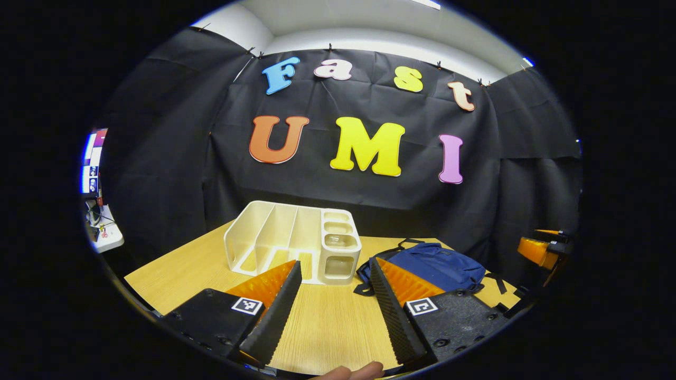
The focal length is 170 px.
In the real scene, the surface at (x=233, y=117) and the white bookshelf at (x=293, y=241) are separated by 31.0 inches, point to point.
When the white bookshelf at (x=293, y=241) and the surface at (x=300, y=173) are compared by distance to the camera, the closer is the white bookshelf at (x=293, y=241).
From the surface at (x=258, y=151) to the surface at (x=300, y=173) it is 9.8 inches.
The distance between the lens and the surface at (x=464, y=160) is 27.3 inches.
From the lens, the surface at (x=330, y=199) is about 30.3 inches away.
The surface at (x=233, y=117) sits 27.2 inches from the camera.
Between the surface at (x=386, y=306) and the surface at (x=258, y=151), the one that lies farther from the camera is the surface at (x=258, y=151).
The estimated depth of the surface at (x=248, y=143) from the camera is 28.4 inches.
